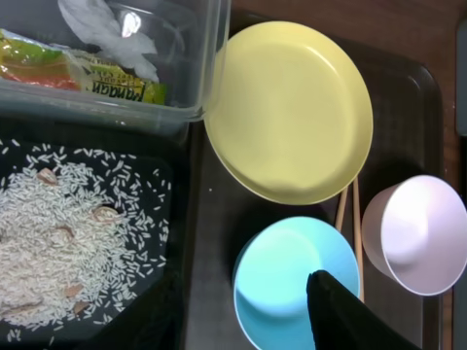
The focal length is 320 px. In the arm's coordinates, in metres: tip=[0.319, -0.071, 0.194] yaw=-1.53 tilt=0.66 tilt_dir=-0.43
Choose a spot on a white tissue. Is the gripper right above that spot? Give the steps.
White tissue: pixel (92, 23)
Going straight down, the gripper lands at: (168, 239)
Offset right in the picture: about -0.071 m
Offset up in the picture: about 0.178 m
Picture right, in the arm's axes = (cos(yaw), sin(yaw)) = (cos(-1.53), sin(-1.53)) = (0.041, -0.999)
Picture up, in the arm's axes = (-sin(yaw), cos(yaw)) = (0.999, 0.041)
Move = offset right * picture right + offset up * picture up = -0.071 * (0.041, -0.999) + 0.178 * (0.999, 0.041) = (0.175, 0.078) m
Target = tip + move = (0.319, -0.071) + (0.175, 0.078) = (0.494, 0.007) m
Distance to move = sqrt(0.175^2 + 0.078^2) = 0.192 m
Lined up (within 0.02 m)? 0.192 >= 0.02, so no
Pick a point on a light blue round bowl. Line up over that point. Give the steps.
Light blue round bowl: pixel (301, 246)
Going straight down, the gripper lands at: (168, 239)
Offset right in the picture: about 0.132 m
Offset up in the picture: about -0.009 m
Picture right, in the arm's axes = (cos(yaw), sin(yaw)) = (cos(-1.53), sin(-1.53)) = (0.041, -0.999)
Picture up, in the arm's axes = (-sin(yaw), cos(yaw)) = (0.999, 0.041)
Move = offset right * picture right + offset up * picture up = 0.132 * (0.041, -0.999) + (-0.009) * (0.999, 0.041) = (-0.004, -0.132) m
Target = tip + move = (0.319, -0.071) + (-0.004, -0.132) = (0.315, -0.203) m
Distance to move = sqrt((-0.004)^2 + (-0.132)^2) = 0.132 m
Already lined up (within 0.02 m)? 0.132 >= 0.02, so no
